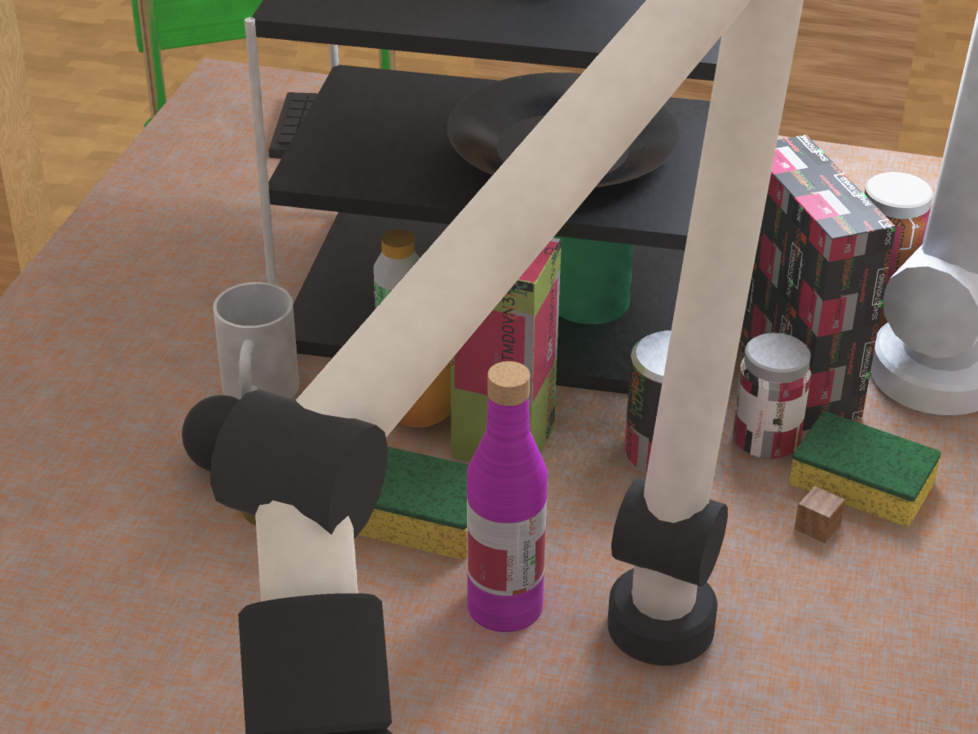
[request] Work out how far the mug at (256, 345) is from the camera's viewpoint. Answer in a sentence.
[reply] The depth at the mug at (256, 345) is 1.52 meters.
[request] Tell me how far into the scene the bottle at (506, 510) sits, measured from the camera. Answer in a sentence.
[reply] The distance between the lens and the bottle at (506, 510) is 1.27 meters.
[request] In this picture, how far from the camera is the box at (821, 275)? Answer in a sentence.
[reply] The range from the camera to the box at (821, 275) is 1.45 meters.
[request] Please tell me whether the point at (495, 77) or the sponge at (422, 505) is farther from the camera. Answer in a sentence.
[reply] Of the point at (495, 77) and the sponge at (422, 505), the more remote from the camera is the point at (495, 77).
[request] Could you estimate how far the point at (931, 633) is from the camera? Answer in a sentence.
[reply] The depth of the point at (931, 633) is 1.35 meters.
